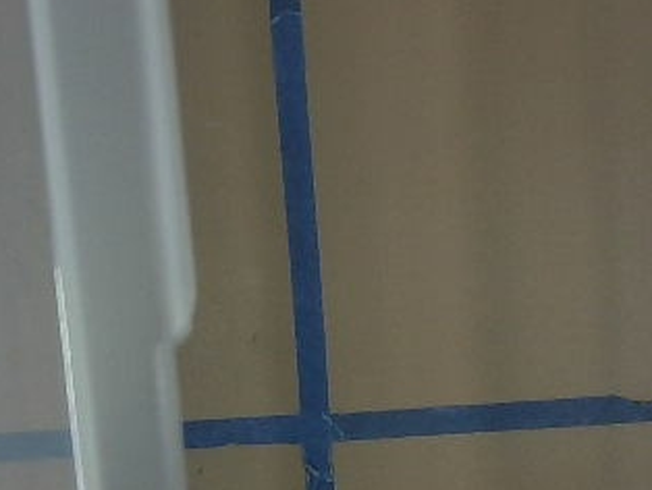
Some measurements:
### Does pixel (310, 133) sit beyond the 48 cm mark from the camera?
No.

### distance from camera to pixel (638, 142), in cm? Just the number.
30.9

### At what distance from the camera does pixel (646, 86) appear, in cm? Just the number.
30.7

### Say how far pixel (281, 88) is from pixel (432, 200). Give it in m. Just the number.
0.061

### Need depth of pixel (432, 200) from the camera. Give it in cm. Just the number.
31.2

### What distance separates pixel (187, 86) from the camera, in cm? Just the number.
30.9

